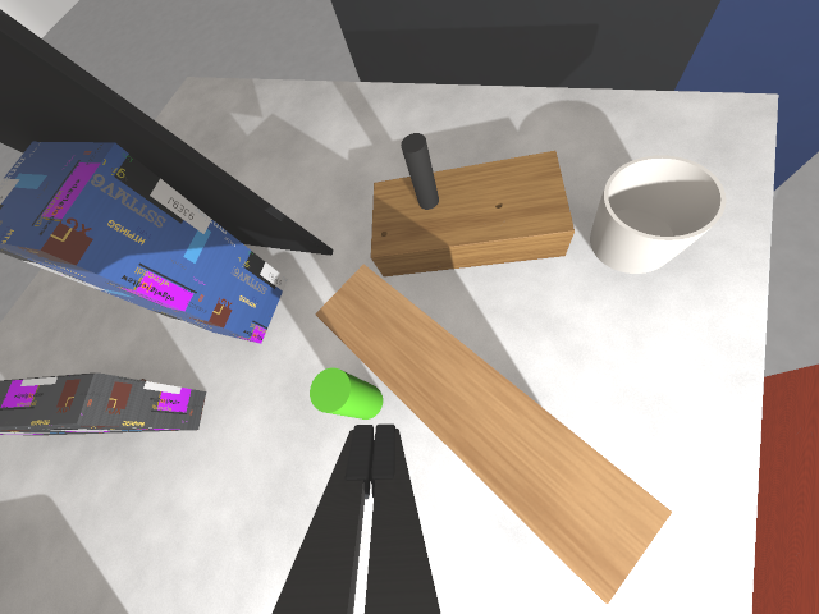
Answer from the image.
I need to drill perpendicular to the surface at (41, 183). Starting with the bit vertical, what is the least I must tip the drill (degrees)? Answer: 0
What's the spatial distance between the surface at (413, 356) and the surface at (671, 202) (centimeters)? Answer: 19
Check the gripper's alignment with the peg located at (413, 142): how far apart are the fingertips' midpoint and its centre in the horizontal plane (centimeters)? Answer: 15
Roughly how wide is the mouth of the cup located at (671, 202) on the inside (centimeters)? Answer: 5
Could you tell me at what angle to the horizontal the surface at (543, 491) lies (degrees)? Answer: 0
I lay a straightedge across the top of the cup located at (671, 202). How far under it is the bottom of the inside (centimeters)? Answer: 4
